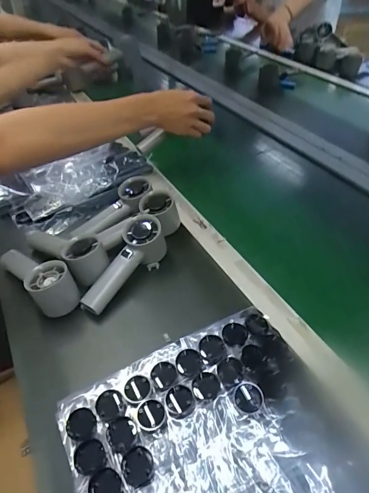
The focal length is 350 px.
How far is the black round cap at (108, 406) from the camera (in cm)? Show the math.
Edge pixels: (109, 389), (109, 422)
Physical size: about 3.4 cm
Size in the image = 422 - 389 = 33 px
Distance = focal length * physical size / size in the image = 350 * 3.4 / 33 = 36.1 cm
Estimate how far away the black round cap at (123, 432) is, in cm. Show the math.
Edge pixels: (121, 416), (121, 453)
Physical size: about 3.6 cm
Size in the image = 453 - 416 = 37 px
Distance = focal length * physical size / size in the image = 350 * 3.6 / 37 = 34.1 cm
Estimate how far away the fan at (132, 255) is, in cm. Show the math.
Edge pixels: (156, 217), (97, 315)
Physical size: about 16.1 cm
Size in the image = sqrt((156 - 97)^2 + (315 - 217)^2) = 114 px
Distance = focal length * physical size / size in the image = 350 * 16.1 / 114 = 49.4 cm
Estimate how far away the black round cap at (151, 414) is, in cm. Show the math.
Edge pixels: (151, 399), (151, 432)
Physical size: about 3.3 cm
Size in the image = 432 - 399 = 33 px
Distance = focal length * physical size / size in the image = 350 * 3.3 / 33 = 35.0 cm
